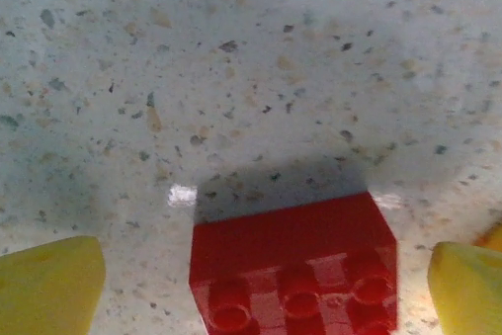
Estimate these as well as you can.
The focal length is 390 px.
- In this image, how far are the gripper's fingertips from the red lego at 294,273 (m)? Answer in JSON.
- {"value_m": 0.010}
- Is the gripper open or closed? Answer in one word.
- Open
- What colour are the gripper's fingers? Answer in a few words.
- Yellow
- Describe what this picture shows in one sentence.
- A red toy brick with round studs sits on a pale speckled surface between two yellow gripper fingers.
